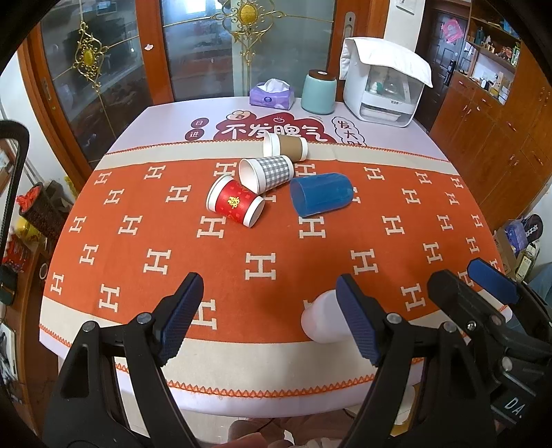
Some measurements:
(1) Quick one: depth of the spot at pixel (200, 385)?
Solution: Close to 210 mm.
(2) How far back from the lens is the spot at pixel (305, 368)?
Solution: 233 mm or so.
(3) From where the camera is, is the spot at pixel (207, 169) the more distant one compared to the spot at pixel (323, 307)? Yes or no?
Solution: yes
(4) I'm trying to tell which is farther from the camera, the spot at pixel (338, 387) or the spot at pixel (129, 90).
Solution: The spot at pixel (129, 90) sits farther back.
(5) Give me the depth of the spot at pixel (185, 58).
Solution: Depth: 581 mm.
(6) If you stretched a string from the spot at pixel (338, 387) straight to the spot at pixel (305, 368), how long would it be?
Solution: That's roughly 60 mm.
